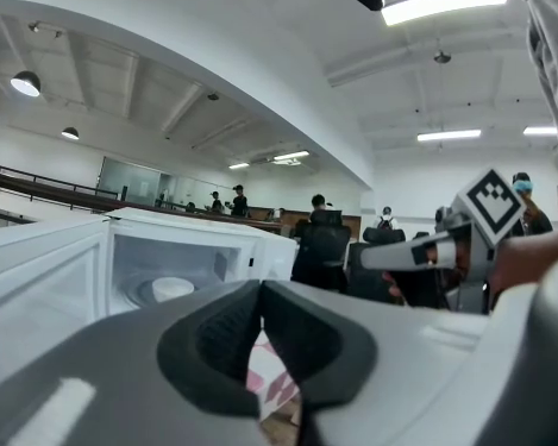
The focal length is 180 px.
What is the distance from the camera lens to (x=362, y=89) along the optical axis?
8.779 feet

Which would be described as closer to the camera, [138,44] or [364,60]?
[138,44]

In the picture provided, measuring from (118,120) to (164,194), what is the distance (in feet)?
9.684

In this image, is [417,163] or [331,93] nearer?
[331,93]

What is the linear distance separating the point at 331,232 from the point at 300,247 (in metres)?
0.352

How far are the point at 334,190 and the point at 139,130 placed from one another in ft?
21.436

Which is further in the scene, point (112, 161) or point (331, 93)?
point (112, 161)

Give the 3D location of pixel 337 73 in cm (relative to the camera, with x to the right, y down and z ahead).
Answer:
(103.9, -236.9, 227.1)

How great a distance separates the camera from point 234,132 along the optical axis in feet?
15.379

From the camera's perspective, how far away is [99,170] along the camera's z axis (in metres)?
3.720

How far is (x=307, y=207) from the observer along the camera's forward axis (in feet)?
17.721

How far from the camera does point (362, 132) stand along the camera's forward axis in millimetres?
3758

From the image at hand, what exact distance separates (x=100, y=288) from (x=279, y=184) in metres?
5.703

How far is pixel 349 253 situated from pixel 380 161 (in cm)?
420.2

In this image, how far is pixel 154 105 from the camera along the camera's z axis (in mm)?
3528

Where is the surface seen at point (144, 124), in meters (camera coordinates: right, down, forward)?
(-4.407, -3.141, 4.325)

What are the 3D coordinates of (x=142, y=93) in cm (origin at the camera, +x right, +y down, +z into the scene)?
(-342.1, -318.5, 298.0)

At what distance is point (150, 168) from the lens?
483.0 cm

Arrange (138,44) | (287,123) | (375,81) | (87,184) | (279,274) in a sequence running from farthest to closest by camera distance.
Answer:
(87,184), (375,81), (287,123), (138,44), (279,274)

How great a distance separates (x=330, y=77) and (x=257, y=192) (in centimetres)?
421.8

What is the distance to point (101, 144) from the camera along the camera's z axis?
11.539ft

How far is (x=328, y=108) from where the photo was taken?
99.26 inches

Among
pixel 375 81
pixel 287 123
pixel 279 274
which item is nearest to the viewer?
pixel 279 274
